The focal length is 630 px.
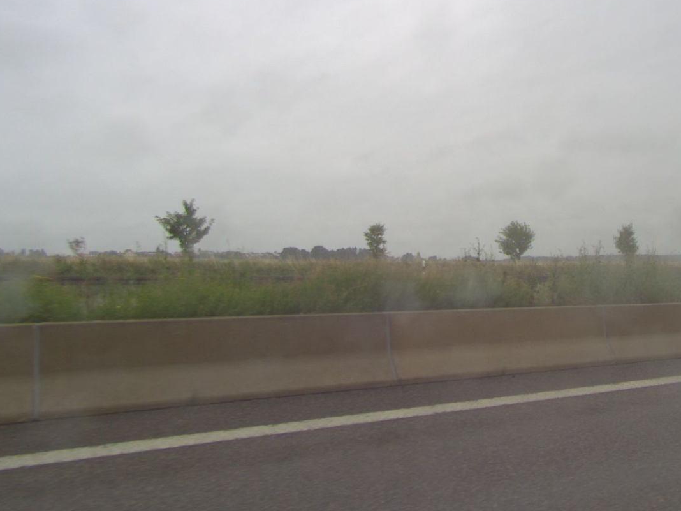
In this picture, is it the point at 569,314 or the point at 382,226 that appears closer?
the point at 569,314

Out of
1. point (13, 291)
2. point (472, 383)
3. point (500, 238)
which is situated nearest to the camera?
point (13, 291)

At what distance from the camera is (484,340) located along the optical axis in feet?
25.7

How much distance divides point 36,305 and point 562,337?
629cm

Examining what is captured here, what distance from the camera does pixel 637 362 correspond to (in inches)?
324

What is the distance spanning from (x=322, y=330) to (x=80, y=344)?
7.77 ft

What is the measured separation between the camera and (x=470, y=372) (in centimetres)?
752

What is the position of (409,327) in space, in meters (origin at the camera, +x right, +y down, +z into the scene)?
(0.83, 0.83, 7.49)

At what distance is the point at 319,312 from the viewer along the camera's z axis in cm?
714

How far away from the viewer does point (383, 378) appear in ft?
23.3

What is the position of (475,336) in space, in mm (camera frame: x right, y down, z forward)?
(1732, 990, 7851)

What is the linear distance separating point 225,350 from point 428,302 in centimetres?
263

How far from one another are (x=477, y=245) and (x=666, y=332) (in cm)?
322

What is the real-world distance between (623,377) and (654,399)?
1.17 meters

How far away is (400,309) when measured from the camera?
751 cm

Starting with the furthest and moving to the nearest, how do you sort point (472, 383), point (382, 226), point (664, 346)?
1. point (382, 226)
2. point (664, 346)
3. point (472, 383)

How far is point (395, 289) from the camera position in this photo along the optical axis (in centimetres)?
772

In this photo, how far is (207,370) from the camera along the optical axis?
21.5ft

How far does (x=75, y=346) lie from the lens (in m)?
6.07

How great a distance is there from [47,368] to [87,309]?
73 cm

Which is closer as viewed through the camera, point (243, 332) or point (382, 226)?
point (243, 332)

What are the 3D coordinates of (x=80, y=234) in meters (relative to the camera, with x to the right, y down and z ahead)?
(-2.86, -0.23, 7.49)

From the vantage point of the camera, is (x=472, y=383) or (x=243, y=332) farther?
(x=472, y=383)
